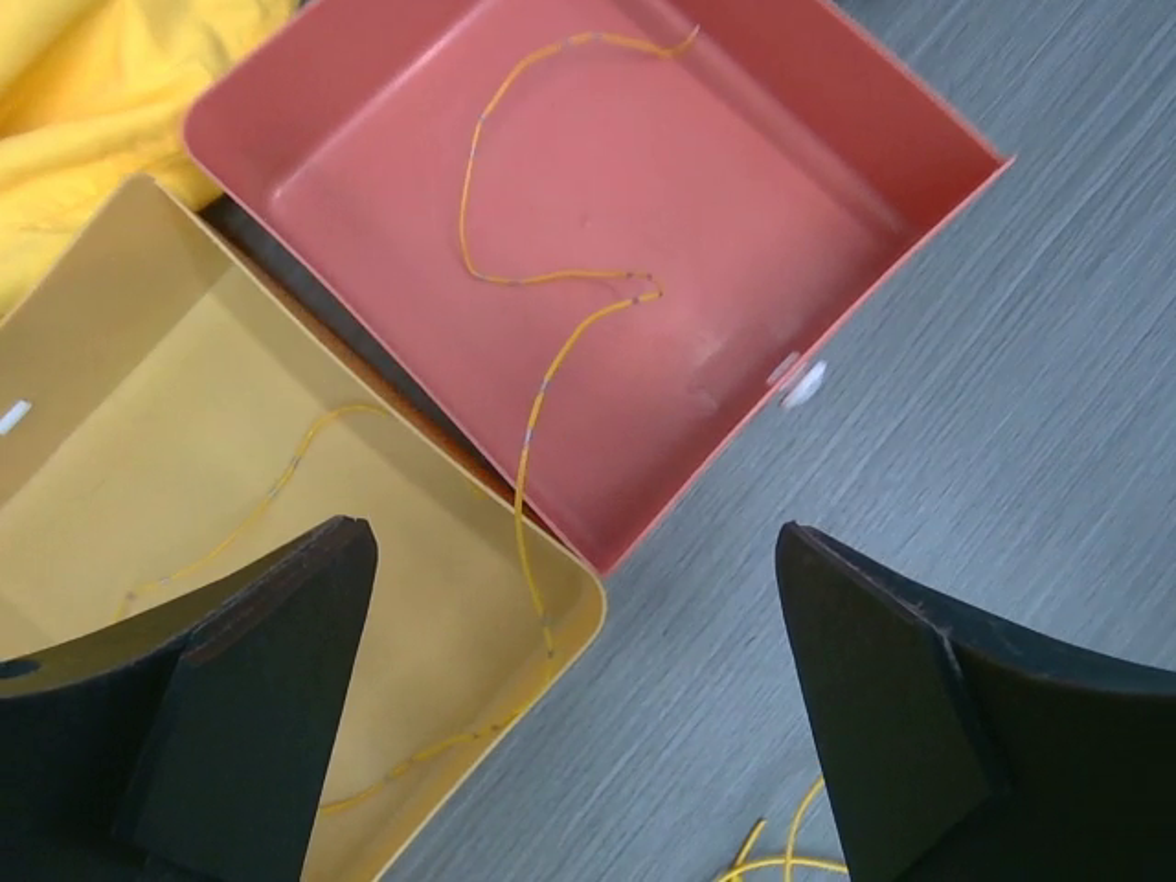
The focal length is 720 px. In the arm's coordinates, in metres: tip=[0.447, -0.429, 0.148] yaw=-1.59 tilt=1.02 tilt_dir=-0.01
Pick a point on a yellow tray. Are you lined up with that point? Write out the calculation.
Yellow tray: pixel (173, 377)
Going straight down, the gripper lands at: (577, 538)
Offset right in the image ≈ -0.155 m
Offset up in the image ≈ 0.061 m
Image right, in the arm's axes = (cos(yaw), sin(yaw)) = (cos(-1.59), sin(-1.59)) = (-0.019, -1.000)
Image up, in the arm's axes = (-sin(yaw), cos(yaw)) = (1.000, -0.019)
Move = offset right * image right + offset up * image up = -0.155 * (-0.019, -1.000) + 0.061 * (1.000, -0.019) = (0.064, 0.154) m
New position = tip + move = (0.447, -0.429) + (0.064, 0.154) = (0.511, -0.275) m
Length of the move = sqrt(0.064^2 + 0.154^2) = 0.167 m
Lined up (within 0.02 m)? 0.167 >= 0.02, so no
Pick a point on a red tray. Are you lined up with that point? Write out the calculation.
Red tray: pixel (765, 169)
Going straight down, the gripper lands at: (577, 538)
Offset right in the image ≈ 0.074 m
Offset up in the image ≈ 0.145 m
Image right, in the arm's axes = (cos(yaw), sin(yaw)) = (cos(-1.59), sin(-1.59)) = (-0.019, -1.000)
Image up, in the arm's axes = (-sin(yaw), cos(yaw)) = (1.000, -0.019)
Move = offset right * image right + offset up * image up = 0.074 * (-0.019, -1.000) + 0.145 * (1.000, -0.019) = (0.144, -0.077) m
New position = tip + move = (0.447, -0.429) + (0.144, -0.077) = (0.591, -0.506) m
Length of the move = sqrt(0.144^2 + (-0.077)^2) = 0.163 m
Lined up (within 0.02 m)? 0.163 >= 0.02, so no
